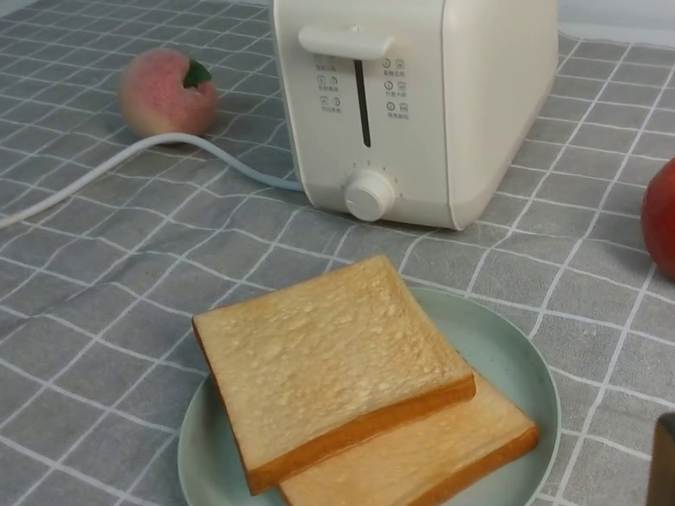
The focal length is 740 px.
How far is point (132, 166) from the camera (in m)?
0.620
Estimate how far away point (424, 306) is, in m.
0.436
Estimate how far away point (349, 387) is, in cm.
36.0
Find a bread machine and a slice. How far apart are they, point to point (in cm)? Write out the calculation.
Bread machine: pixel (417, 56), depth ≈ 41.0 cm
Slice: pixel (333, 360), depth ≈ 37.5 cm
Difference across the image ≈ 16.9 cm
Depth difference = 41.0 - 37.5 = 3.5 cm
Straight-line distance = √(difference across the image² + depth difference²) = √(16.9² + 3.5²) = 17.3 cm
